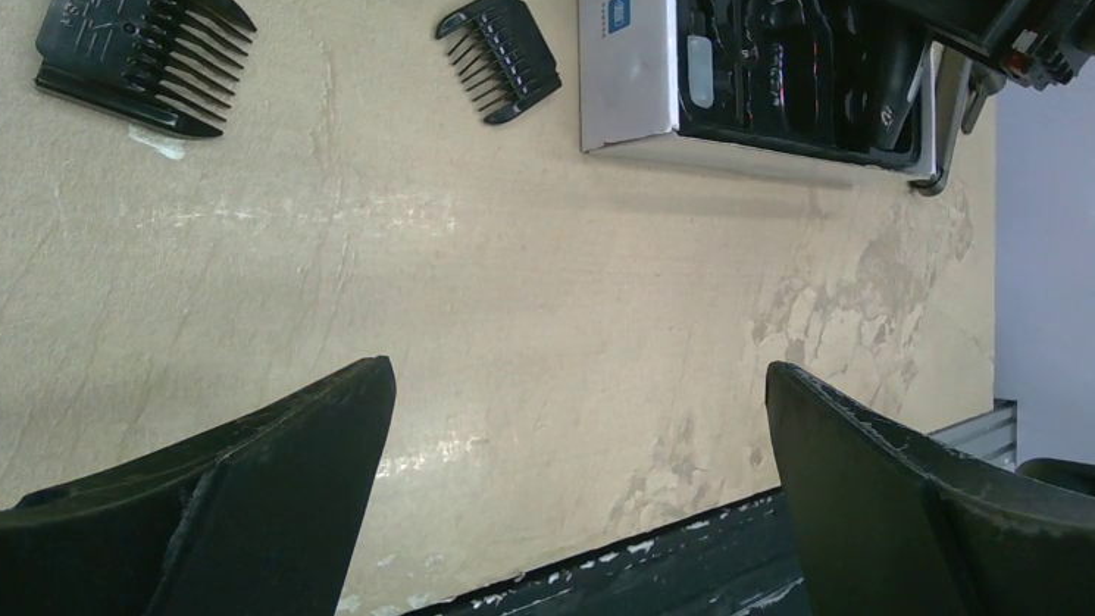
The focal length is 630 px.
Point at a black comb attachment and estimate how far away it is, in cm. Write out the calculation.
Position in the image: (503, 62)
Edge pixels: (472, 3), (528, 107)
Apparent size = sqrt((528 - 472)**2 + (107 - 3)**2) = 118 px
True size ~ 4.8 cm
Distance = focal length * true size / apparent size = 630 * 4.8 / 118 = 25.6 cm
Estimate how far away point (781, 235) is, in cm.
42.3
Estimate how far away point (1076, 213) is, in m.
0.68
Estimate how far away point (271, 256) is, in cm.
21.8
